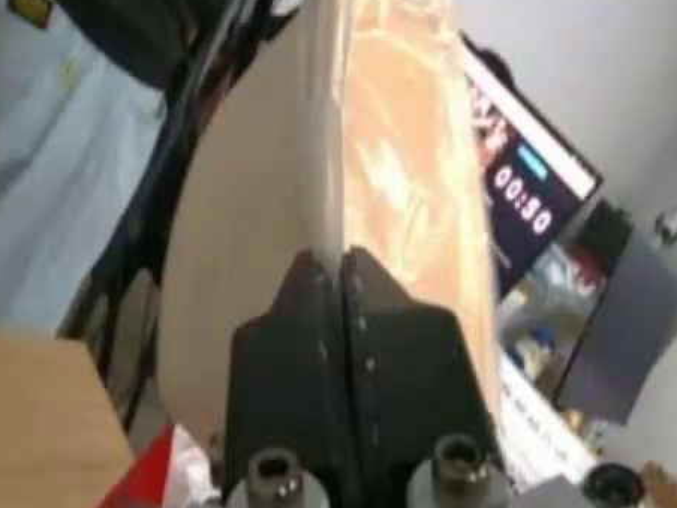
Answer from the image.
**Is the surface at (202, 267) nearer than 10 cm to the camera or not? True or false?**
false

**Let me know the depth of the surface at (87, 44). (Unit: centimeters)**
85.3 cm

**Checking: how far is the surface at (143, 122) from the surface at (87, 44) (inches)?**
4.6 in

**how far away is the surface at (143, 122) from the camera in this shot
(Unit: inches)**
37.1 in

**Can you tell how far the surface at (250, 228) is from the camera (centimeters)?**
18.0 cm

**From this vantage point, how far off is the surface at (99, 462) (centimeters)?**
64.3 cm

